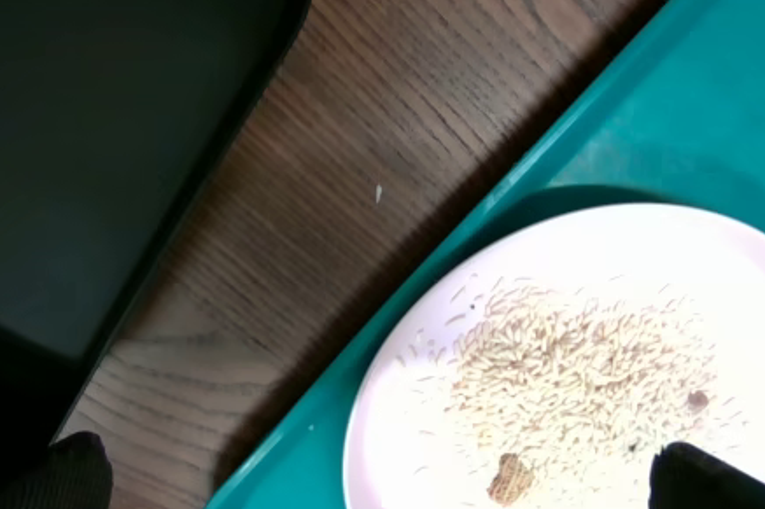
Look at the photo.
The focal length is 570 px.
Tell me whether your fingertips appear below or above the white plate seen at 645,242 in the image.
below
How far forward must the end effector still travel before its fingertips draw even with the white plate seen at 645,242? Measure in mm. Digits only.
106
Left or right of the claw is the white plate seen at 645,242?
right
